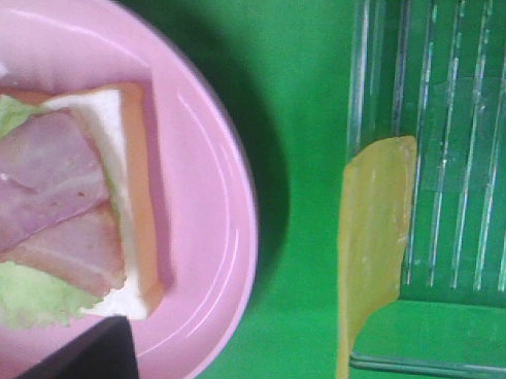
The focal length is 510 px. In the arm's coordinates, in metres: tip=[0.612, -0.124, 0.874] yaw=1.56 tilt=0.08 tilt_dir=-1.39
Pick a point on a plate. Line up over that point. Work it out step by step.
Plate: pixel (62, 37)
Going straight down, the gripper lands at: (333, 236)
Offset right in the image: about -0.126 m
Offset up in the image: about 0.057 m
Image right, in the arm's axes = (cos(yaw), sin(yaw)) = (cos(1.56), sin(1.56)) = (0.011, 1.000)
Image up, in the arm's axes = (-sin(yaw), cos(yaw)) = (-1.000, 0.011)
Move = offset right * image right + offset up * image up = -0.126 * (0.011, 1.000) + 0.057 * (-1.000, 0.011) = (-0.058, -0.125) m
Target = tip + move = (0.612, -0.124) + (-0.058, -0.125) = (0.554, -0.249) m
Distance to move = sqrt((-0.058)^2 + (-0.125)^2) = 0.138 m
Lined up already (within 0.02 m)? 0.138 >= 0.02, so no
